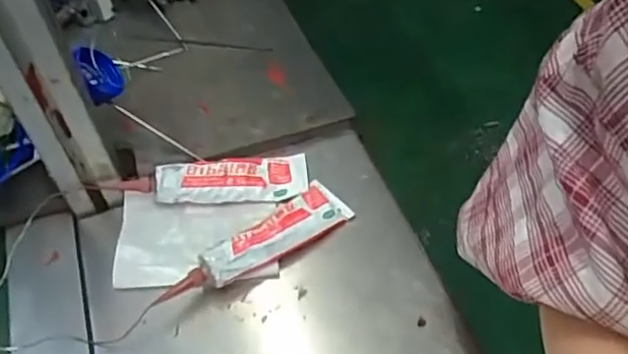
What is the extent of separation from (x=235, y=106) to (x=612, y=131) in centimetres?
33.3

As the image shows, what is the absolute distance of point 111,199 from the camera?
1.485 feet

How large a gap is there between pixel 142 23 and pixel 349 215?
0.309m

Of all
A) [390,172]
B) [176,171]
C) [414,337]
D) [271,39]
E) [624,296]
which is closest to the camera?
[624,296]

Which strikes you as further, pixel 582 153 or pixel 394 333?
pixel 394 333

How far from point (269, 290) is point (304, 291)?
22mm

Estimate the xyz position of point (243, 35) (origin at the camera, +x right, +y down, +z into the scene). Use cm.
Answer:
(-6.6, -13.2, 57.3)

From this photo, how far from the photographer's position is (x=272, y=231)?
40.2cm

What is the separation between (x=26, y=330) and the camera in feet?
1.300

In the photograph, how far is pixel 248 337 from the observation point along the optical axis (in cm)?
37.8

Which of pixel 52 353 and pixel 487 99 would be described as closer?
pixel 52 353

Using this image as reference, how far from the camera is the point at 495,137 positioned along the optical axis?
4.817ft

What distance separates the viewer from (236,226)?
1.449 ft

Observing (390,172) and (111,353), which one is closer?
(111,353)

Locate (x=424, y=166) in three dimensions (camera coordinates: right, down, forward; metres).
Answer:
(0.252, -0.024, 1.405)

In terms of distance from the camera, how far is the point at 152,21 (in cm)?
59.6

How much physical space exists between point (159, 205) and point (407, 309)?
188 mm

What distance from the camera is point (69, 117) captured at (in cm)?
38.8

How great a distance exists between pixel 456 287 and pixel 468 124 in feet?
1.359

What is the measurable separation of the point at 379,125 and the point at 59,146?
1.038 metres

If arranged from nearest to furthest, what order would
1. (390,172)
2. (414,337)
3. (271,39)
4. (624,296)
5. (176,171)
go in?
(624,296), (414,337), (176,171), (271,39), (390,172)

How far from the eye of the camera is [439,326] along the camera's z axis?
1.246 feet

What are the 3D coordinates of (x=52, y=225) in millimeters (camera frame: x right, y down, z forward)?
(-190, 35, 447)
